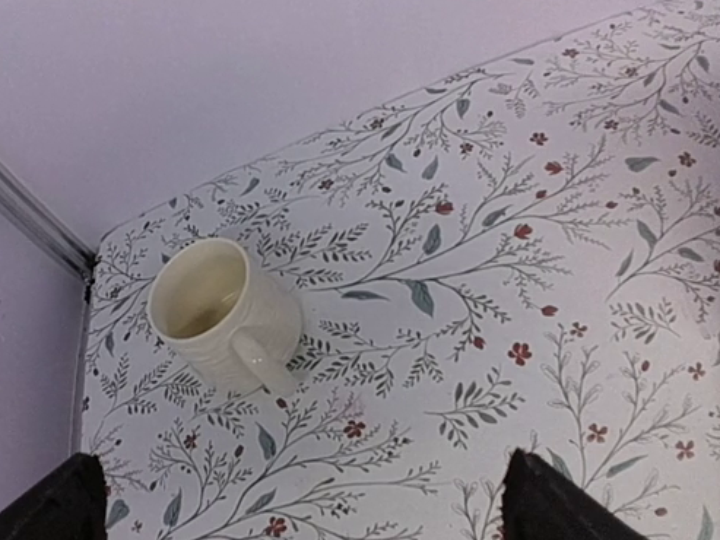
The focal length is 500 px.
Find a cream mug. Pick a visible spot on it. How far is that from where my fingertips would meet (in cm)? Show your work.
Where the fingertips would meet: pixel (304, 486), depth ~ 9.4 cm
Cream mug: pixel (213, 285), depth ~ 41.0 cm
Forward = object depth - fingertip depth = 41.0 - 9.4 = 31.6 cm
Right of the fingertips ~ -7.4 cm
Down from the fingertips ~ -0.9 cm
Total distance = sqrt(forward**2 + right**2 + down**2) = sqrt(31.6**2 + (-7.4)**2 + (-0.9)**2) = 32.5 cm
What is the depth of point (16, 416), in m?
0.42
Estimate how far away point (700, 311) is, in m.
0.27
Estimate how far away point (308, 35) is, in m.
0.47
